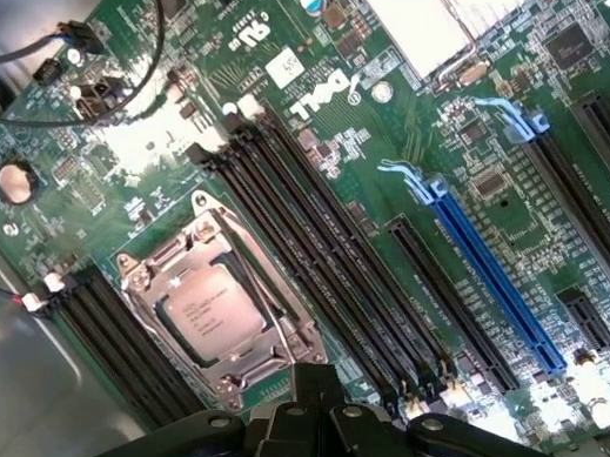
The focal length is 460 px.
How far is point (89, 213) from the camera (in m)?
0.24
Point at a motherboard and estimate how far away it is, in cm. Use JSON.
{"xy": [376, 170], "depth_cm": 19.8}
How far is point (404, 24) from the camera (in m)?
0.17
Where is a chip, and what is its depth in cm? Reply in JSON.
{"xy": [569, 46], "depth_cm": 16.8}
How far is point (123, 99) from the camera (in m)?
0.20
